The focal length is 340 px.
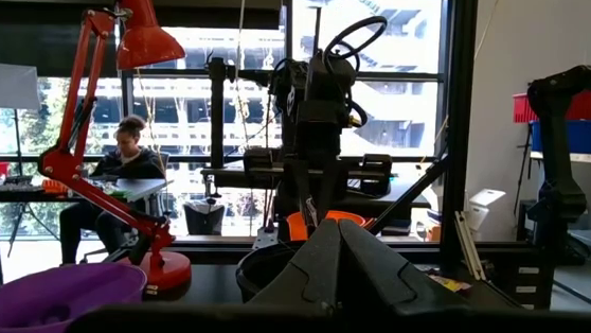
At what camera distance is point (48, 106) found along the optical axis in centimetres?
318.8

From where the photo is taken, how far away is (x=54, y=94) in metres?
3.186

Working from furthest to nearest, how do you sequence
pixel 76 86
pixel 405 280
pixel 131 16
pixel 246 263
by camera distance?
pixel 131 16
pixel 76 86
pixel 246 263
pixel 405 280

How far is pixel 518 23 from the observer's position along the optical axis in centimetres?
300.3

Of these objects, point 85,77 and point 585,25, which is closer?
point 85,77

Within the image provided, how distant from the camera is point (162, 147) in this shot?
11.083ft

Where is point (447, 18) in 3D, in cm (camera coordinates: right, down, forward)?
(150.6, -146.4, 342.1)

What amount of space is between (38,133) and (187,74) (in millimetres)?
1494

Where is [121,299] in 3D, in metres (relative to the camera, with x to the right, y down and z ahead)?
(-0.206, 0.157, 0.398)

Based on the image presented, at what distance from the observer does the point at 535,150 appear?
236.8 cm

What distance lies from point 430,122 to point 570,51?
126.9 centimetres

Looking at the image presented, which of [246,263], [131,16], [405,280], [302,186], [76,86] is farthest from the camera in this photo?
[131,16]

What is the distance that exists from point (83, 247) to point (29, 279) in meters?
2.711

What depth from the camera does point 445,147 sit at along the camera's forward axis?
751mm

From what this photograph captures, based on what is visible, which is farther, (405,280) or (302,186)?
(302,186)

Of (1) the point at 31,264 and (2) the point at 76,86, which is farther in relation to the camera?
(1) the point at 31,264

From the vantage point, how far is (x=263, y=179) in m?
0.450

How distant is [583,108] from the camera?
2.065 meters

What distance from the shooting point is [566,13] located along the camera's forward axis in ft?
9.801

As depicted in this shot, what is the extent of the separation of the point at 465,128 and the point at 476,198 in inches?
108.87

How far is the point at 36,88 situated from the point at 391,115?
10.947ft

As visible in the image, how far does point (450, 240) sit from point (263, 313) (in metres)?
0.798

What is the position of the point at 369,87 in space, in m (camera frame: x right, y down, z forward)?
(0.736, -0.788, 3.455)
